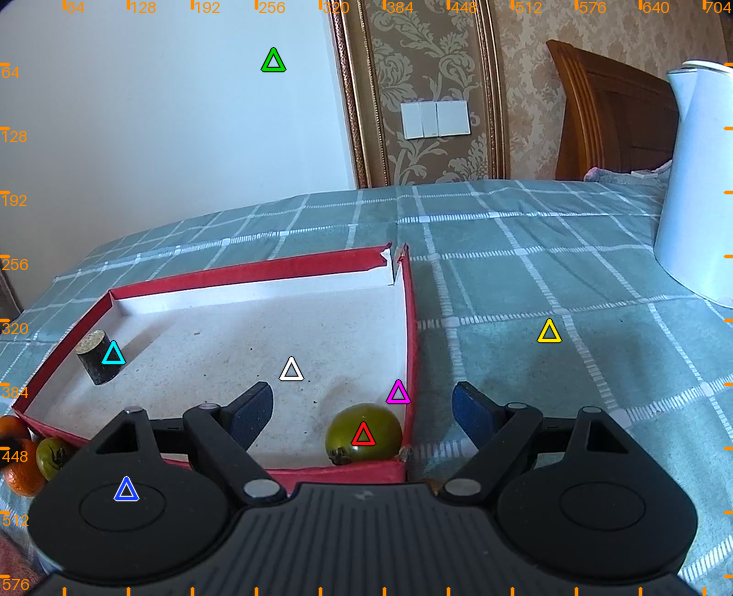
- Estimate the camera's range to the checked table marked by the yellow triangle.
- Its depth is about 21.7 centimeters.
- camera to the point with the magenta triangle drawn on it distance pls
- The camera is 19.2 centimeters from the point with the magenta triangle drawn on it.
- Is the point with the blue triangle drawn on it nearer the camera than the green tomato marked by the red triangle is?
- Yes
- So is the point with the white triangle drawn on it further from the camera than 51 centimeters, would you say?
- No
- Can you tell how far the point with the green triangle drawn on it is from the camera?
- About 64.1 centimeters from the camera.
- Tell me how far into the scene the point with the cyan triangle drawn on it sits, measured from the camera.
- Maybe 23.2 centimeters.
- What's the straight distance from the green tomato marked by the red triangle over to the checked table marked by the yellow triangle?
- Approximately 15.8 centimeters.
